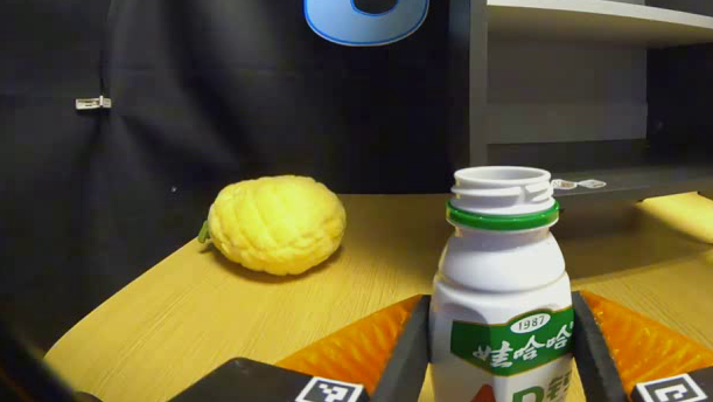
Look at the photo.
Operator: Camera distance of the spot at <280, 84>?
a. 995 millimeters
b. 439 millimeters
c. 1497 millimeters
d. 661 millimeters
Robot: d
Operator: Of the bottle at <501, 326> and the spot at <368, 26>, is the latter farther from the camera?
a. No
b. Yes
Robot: b
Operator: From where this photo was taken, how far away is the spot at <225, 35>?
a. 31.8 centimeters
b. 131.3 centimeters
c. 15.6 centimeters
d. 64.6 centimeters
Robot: d
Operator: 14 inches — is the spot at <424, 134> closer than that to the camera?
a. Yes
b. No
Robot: b
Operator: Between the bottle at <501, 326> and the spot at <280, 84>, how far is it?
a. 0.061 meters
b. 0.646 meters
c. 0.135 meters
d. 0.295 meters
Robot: b
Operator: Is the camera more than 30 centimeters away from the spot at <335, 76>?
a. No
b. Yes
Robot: b
